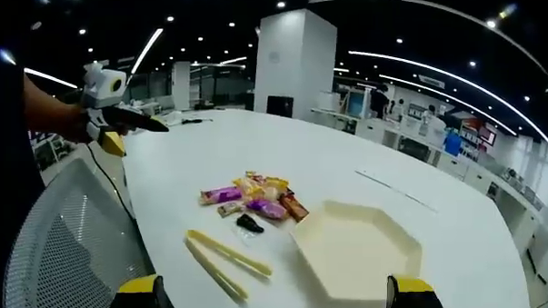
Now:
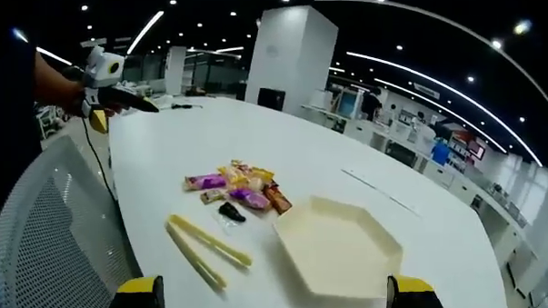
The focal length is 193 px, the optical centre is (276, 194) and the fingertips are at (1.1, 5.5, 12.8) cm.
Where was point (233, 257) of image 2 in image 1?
[253, 268]
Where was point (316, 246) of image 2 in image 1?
[334, 251]
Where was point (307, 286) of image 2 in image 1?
[326, 292]
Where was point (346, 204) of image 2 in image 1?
[361, 206]
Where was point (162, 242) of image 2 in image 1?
[182, 257]
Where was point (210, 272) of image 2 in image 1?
[231, 284]
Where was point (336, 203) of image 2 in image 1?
[351, 205]
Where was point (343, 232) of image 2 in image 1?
[359, 234]
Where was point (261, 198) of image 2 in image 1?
[277, 208]
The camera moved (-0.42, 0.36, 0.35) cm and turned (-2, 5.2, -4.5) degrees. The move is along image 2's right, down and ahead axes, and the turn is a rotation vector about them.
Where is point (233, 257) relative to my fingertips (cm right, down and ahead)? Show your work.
In image 1: (253, 268)
Lens distortion: small
Without the rotation = (253, 268) rotated by (2, -5.2, 4.5) degrees = (230, 259)
Parallax in x = 230 - 233 = -3 px, too small to triangulate
Estimated depth ~ 23.6 cm
Right of the camera ~ -5.5 cm
Down from the camera ~ 8.3 cm
From the fingertips = (right, down, depth) - fingertips = (-5.5, 8.3, 23.6) - (1.1, 5.5, 12.8) = (-6.6, 2.8, 10.8) cm
If I closed now, would that point be between the fingertips? no
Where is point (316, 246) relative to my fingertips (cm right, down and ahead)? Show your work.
In image 1: (334, 251)
Lens distortion: small
Without the rotation = (334, 251) rotated by (2, -5.2, 4.5) degrees = (311, 246)
Parallax in x = 311 - 316 = -5 px, too small to triangulate
Estimated depth ~ 27.9 cm
Right of the camera ~ 6.1 cm
Down from the camera ~ 8.0 cm
From the fingertips = (right, down, depth) - fingertips = (6.1, 8.0, 27.9) - (1.1, 5.5, 12.8) = (5.0, 2.5, 15.1) cm
If I closed now, would that point be between the fingertips? no
